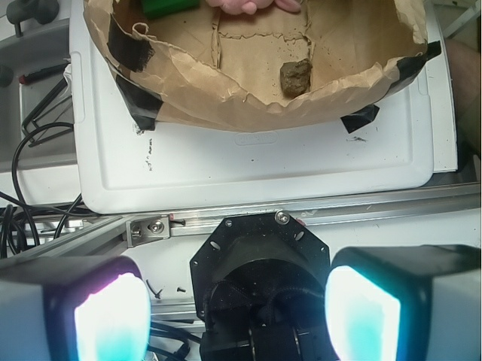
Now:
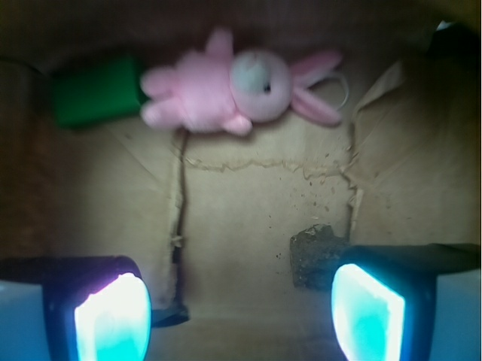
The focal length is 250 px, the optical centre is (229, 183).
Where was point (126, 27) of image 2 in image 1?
out of view
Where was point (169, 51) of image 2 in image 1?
out of view
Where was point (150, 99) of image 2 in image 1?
out of view
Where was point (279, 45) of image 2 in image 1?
out of view
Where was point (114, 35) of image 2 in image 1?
out of view
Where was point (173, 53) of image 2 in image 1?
out of view
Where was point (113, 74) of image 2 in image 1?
out of view
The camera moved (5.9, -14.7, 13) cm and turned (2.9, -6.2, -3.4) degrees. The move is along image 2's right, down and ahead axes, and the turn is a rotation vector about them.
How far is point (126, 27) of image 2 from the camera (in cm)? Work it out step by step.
Same point in image 1: out of view, so can't triangulate
Depth by eye ≈ 13.6 cm
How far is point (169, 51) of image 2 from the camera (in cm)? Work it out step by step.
Same point in image 1: out of view, so can't triangulate
Depth by eye ≈ 15.2 cm
